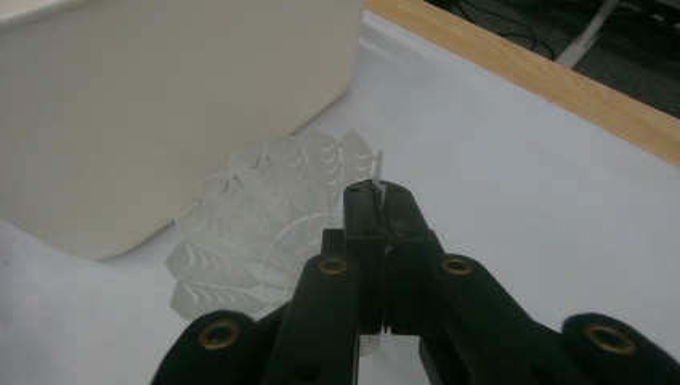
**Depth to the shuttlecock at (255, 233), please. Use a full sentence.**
The z-distance from the camera to the shuttlecock at (255, 233) is 16.2 cm.

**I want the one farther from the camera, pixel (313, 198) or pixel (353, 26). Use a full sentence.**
Of pixel (313, 198) and pixel (353, 26), the one with the larger depth is pixel (353, 26).

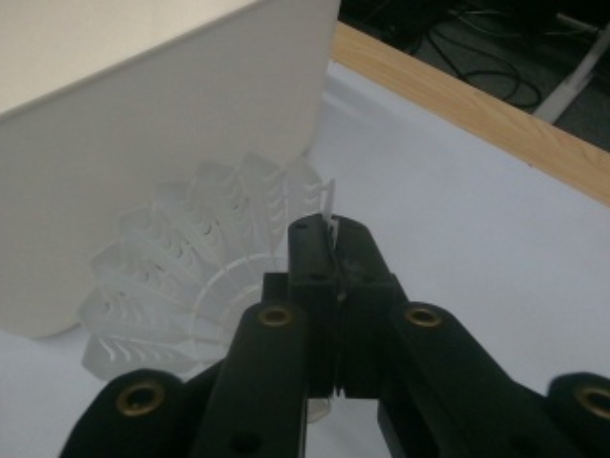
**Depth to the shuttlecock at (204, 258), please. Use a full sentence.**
The z-distance from the camera to the shuttlecock at (204, 258) is 16.4 cm.

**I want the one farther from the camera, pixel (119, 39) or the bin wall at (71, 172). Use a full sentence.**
Of pixel (119, 39) and the bin wall at (71, 172), the one with the larger depth is pixel (119, 39).

